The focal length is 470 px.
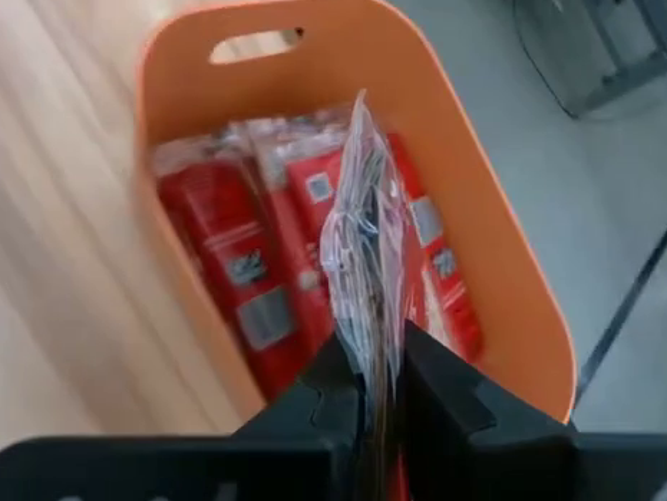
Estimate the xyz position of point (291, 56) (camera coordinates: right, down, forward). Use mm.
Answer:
(-25, -115, 276)

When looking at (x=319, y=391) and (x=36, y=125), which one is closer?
(x=319, y=391)

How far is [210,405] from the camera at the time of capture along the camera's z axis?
28.6cm

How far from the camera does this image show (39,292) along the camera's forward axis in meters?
0.252

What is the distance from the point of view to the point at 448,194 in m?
0.311

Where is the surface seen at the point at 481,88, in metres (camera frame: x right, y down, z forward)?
(0.632, -0.692, 1.976)

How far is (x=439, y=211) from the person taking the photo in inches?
12.44

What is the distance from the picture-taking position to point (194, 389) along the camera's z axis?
28.4cm

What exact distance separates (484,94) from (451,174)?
6.141ft

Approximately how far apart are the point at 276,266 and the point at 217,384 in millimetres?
88

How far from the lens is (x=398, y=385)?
0.285 feet

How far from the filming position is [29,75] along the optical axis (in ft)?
0.903

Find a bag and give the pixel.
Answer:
(369, 241)

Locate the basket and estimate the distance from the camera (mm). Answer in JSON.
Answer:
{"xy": [511, 269], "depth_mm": 301}

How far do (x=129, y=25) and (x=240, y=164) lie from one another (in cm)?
13.8

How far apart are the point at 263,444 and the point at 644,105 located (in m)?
3.550

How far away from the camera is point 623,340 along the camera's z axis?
7.011 feet

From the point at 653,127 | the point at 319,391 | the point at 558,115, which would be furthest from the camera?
the point at 653,127

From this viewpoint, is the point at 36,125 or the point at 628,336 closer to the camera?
the point at 36,125
